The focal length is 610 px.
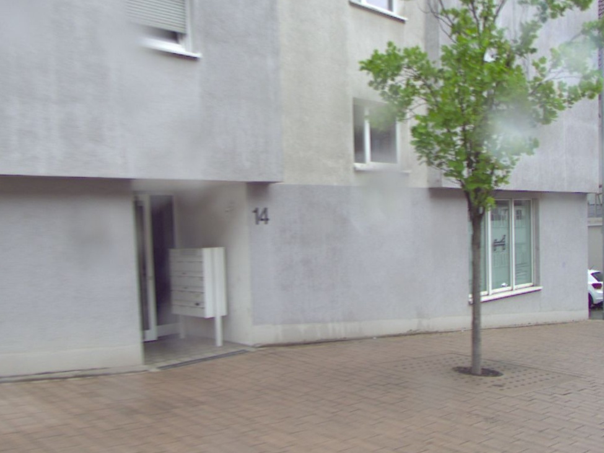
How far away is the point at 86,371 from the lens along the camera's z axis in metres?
7.00

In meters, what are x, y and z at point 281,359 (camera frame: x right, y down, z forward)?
(-0.28, 1.70, 8.11)

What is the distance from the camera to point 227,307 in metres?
9.26

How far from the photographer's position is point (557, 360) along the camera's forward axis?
30.0 ft

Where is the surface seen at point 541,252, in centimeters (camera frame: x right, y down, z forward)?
(594, 65, 1581)

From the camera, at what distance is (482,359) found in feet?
29.3

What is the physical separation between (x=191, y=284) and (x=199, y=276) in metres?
0.25

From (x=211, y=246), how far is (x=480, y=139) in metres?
3.96

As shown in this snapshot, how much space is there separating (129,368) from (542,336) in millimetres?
8336

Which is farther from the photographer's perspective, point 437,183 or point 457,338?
point 437,183

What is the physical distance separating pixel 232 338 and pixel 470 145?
435cm

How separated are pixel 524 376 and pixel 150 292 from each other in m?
5.55

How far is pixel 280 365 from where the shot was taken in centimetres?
776

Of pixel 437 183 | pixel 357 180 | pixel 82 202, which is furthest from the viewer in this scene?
pixel 437 183

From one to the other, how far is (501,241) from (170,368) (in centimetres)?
963

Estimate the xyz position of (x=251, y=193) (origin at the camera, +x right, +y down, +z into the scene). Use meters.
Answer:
(-0.74, -0.47, 9.09)

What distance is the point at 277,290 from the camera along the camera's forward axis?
30.8 feet

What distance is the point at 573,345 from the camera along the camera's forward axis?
10.9 metres

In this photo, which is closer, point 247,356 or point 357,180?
point 247,356

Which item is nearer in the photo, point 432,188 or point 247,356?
point 247,356

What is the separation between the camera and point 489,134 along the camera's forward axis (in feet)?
25.4

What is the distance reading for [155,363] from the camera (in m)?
7.87

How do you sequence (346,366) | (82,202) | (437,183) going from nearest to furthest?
(82,202) → (346,366) → (437,183)
